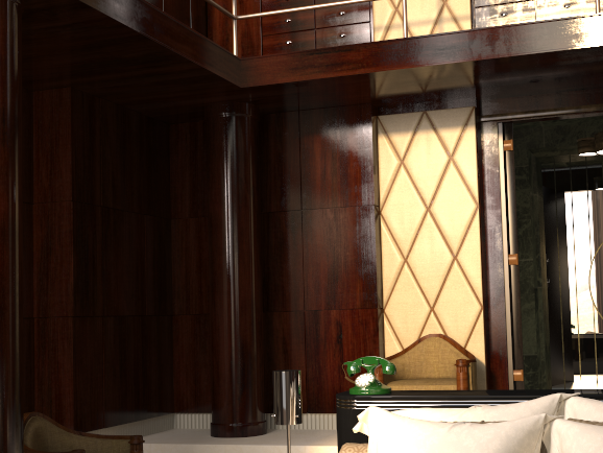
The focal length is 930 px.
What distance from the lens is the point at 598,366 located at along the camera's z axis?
22.3 ft

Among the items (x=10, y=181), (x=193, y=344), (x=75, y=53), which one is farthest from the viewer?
(x=193, y=344)

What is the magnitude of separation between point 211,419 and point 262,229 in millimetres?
1219

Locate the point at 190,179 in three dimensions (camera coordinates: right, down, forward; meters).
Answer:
(-0.70, -0.30, 5.90)

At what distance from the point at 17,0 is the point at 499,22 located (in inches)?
117

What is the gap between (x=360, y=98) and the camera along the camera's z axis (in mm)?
5395

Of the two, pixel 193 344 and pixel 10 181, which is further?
pixel 193 344

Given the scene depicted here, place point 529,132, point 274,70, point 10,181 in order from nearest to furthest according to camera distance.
1. point 10,181
2. point 274,70
3. point 529,132

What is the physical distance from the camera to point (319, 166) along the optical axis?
5.59 meters

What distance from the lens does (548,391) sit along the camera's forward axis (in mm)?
3071

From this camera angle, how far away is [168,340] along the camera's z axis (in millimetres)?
5796

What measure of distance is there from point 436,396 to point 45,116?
2.92 m

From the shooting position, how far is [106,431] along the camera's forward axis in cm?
514

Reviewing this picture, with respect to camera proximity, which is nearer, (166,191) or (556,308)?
(166,191)

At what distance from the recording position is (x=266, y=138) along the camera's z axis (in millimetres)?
5733

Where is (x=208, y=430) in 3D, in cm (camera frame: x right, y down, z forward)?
(-57, 124, 564)

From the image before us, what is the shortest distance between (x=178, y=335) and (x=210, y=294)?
0.56 meters

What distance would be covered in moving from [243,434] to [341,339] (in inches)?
31.1

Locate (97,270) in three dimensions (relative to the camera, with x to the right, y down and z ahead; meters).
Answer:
(-1.11, 0.24, 5.12)

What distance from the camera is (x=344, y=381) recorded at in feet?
17.8

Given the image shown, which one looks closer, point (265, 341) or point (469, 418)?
point (469, 418)

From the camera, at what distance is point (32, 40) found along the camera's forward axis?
420 cm

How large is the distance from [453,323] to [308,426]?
42.1 inches
